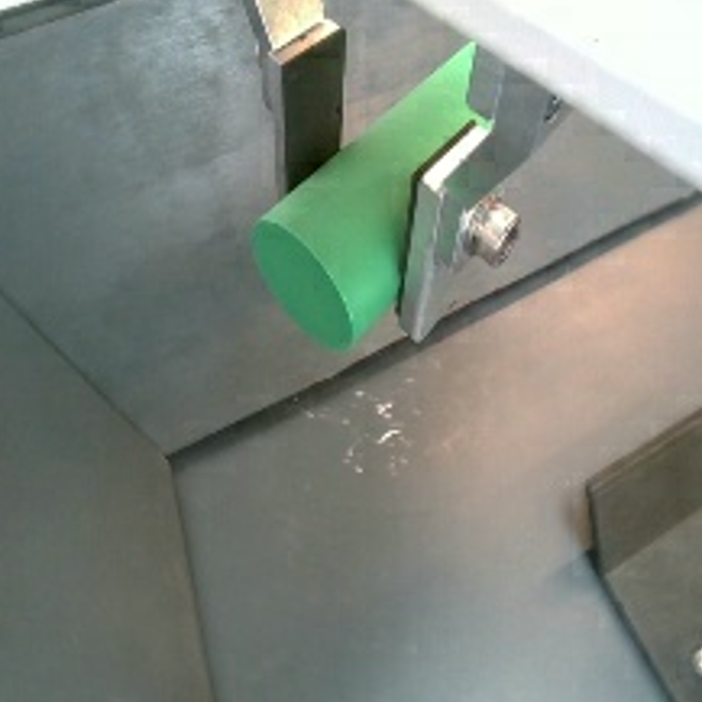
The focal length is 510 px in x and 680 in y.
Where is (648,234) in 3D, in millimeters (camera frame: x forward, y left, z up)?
(395, -229, 67)

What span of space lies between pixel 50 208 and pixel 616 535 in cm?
33.8

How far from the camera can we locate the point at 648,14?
6.2cm

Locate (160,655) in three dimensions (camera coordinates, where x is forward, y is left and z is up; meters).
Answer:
(0.238, 0.091, -0.109)

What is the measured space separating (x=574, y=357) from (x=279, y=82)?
27.6cm

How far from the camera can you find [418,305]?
0.134 metres

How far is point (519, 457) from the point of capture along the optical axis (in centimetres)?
31.3

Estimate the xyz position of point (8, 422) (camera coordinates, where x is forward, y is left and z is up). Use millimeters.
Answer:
(238, 167, -26)

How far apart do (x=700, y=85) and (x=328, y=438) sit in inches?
10.80

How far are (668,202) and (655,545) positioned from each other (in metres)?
0.221

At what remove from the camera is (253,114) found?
0.307 meters

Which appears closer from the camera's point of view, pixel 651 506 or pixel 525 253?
pixel 651 506

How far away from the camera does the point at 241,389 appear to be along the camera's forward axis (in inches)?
12.41

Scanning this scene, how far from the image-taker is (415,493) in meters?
0.303

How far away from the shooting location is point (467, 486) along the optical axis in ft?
0.998

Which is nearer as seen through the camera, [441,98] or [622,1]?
[622,1]

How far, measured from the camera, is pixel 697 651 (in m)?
0.255

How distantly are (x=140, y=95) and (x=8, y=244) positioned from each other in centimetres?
9.8

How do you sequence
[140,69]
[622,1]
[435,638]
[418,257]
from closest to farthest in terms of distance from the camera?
1. [622,1]
2. [418,257]
3. [435,638]
4. [140,69]

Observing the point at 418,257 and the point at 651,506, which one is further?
the point at 651,506

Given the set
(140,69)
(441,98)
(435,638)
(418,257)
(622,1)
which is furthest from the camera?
(140,69)

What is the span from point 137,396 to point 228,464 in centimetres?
6.3

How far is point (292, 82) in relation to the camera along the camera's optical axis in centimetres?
13.7
